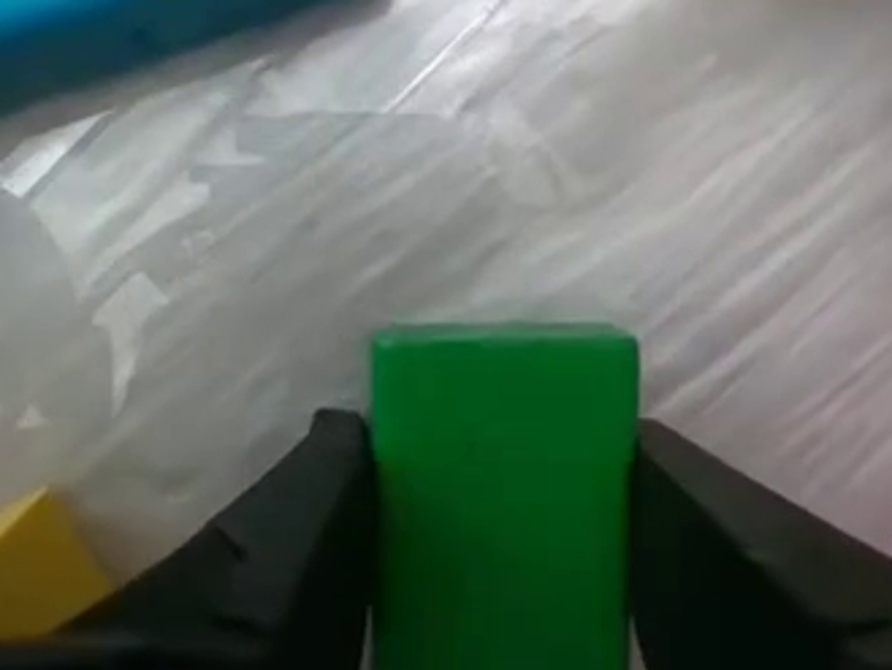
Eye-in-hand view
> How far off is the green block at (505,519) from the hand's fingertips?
1.7 centimeters
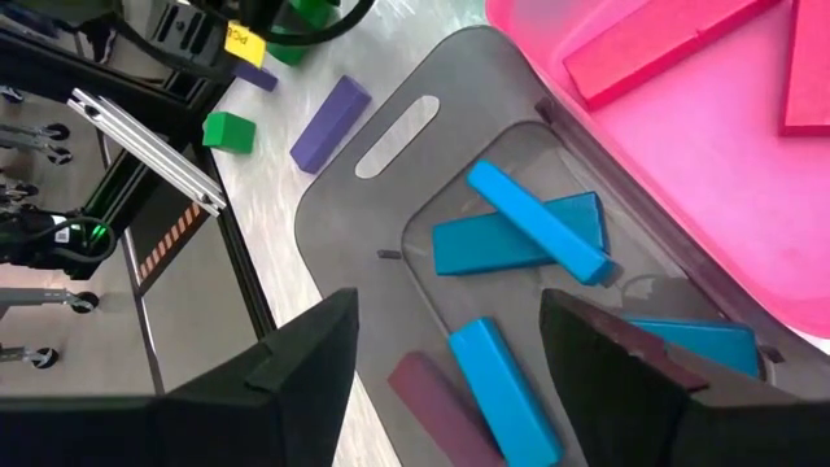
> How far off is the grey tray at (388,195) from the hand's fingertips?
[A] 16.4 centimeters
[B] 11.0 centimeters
[A] 16.4 centimeters
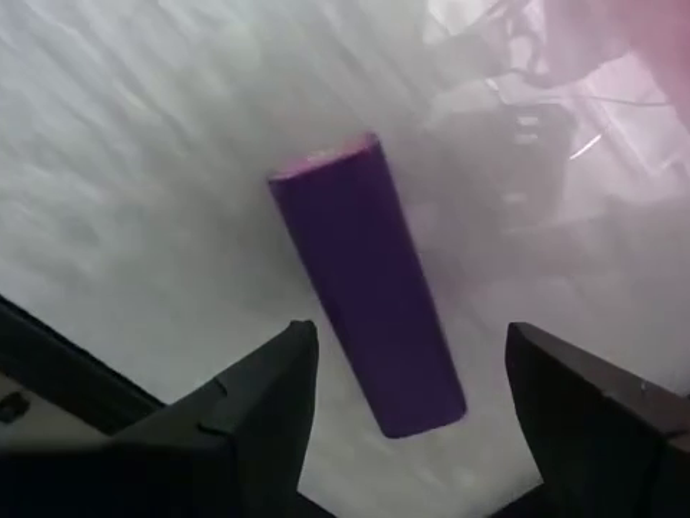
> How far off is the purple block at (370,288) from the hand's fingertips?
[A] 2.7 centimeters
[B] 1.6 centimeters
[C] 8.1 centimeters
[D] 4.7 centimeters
[B] 1.6 centimeters
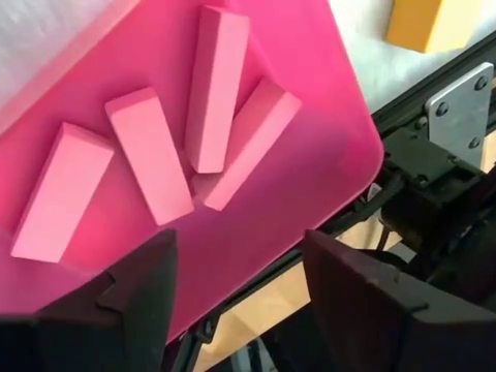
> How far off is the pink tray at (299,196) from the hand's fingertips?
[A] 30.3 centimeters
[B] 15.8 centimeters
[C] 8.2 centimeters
[C] 8.2 centimeters
